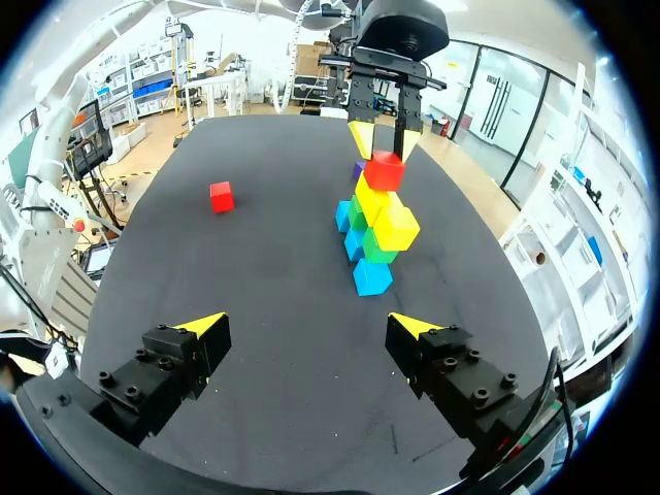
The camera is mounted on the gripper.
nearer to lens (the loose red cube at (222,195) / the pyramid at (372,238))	the pyramid
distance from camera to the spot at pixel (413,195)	0.378 m
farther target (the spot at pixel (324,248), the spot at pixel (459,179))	the spot at pixel (459,179)
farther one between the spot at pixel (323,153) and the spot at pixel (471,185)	the spot at pixel (471,185)
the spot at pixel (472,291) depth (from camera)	0.247 m
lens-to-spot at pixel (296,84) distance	2.865 m
